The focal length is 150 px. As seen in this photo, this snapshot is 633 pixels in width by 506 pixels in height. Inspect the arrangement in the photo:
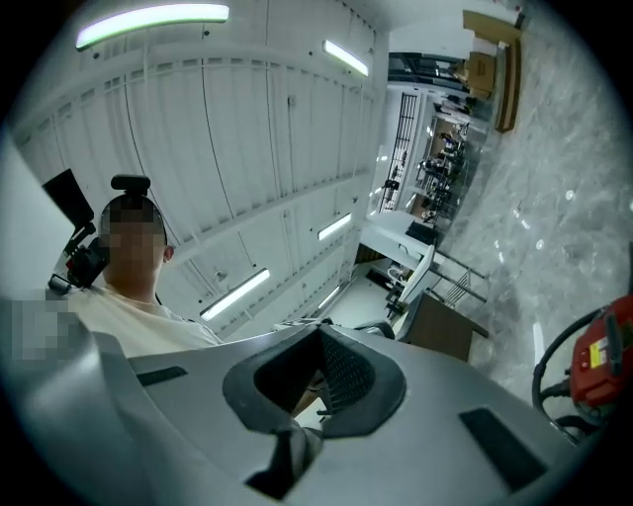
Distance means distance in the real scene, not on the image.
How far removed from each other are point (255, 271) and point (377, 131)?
4352mm

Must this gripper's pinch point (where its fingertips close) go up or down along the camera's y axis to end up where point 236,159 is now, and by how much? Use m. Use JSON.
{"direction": "up", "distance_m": 1.142}

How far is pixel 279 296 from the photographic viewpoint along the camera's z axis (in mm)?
3304

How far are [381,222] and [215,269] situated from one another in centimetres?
464.8

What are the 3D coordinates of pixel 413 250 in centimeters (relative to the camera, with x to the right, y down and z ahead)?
(295.8, -9.7, 414.7)

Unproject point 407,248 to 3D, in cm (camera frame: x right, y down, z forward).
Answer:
(281.7, -16.0, 426.2)

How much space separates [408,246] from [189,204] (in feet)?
15.918

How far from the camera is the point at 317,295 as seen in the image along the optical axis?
496.1 cm

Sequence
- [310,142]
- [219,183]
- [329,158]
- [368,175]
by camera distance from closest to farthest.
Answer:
[219,183] → [310,142] → [329,158] → [368,175]

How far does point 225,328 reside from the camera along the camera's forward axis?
8.638 ft

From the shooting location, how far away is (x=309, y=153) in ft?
6.999

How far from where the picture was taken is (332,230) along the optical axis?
126.09 inches

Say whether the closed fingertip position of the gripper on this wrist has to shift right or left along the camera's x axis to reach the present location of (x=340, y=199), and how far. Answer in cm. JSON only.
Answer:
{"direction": "right", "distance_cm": 55.6}

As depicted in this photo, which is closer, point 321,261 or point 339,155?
point 339,155

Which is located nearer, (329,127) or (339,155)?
(329,127)

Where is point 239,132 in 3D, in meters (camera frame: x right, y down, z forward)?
(-0.868, -1.351, 1.292)

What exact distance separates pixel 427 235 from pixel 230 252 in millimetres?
5263

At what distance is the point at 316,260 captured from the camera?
3.970m

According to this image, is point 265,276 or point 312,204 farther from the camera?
point 312,204

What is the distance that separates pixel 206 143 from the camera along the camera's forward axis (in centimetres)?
111.3

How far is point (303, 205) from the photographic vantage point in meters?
2.636

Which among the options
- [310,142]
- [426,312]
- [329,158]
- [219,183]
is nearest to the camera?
[426,312]

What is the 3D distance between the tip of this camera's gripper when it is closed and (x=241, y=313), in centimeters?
337.3

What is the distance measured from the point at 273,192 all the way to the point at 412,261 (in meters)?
4.522

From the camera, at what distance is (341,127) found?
90.18 inches

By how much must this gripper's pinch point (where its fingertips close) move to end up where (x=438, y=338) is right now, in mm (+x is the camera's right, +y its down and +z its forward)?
(882, 561, 715)

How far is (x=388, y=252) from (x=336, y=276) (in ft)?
6.441
